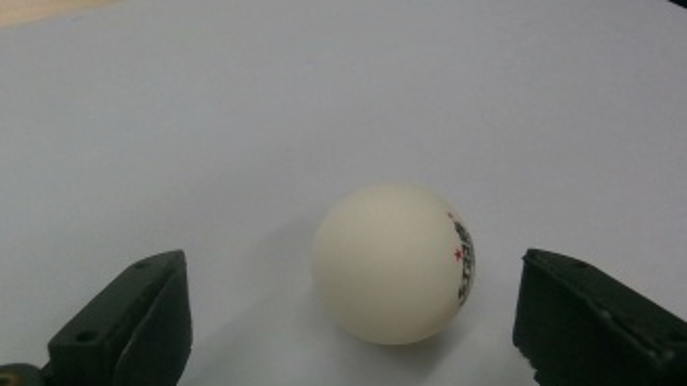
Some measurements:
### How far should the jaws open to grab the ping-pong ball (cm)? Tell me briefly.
Around 3.7 cm, I'd say.

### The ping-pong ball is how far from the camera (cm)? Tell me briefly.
Its depth is about 9.6 cm.

